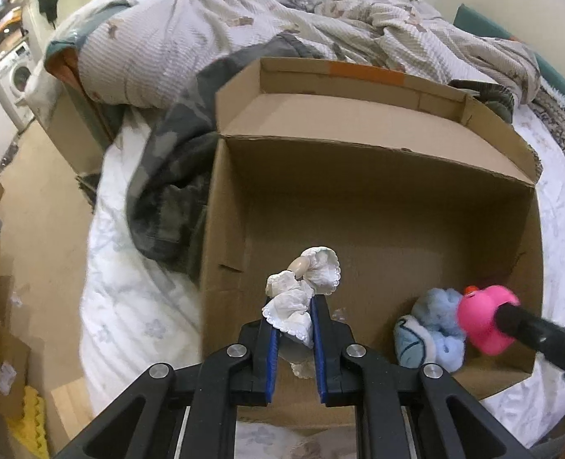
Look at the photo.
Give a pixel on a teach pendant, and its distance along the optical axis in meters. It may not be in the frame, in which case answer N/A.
N/A
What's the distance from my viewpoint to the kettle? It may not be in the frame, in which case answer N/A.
N/A
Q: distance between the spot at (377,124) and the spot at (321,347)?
0.188 m
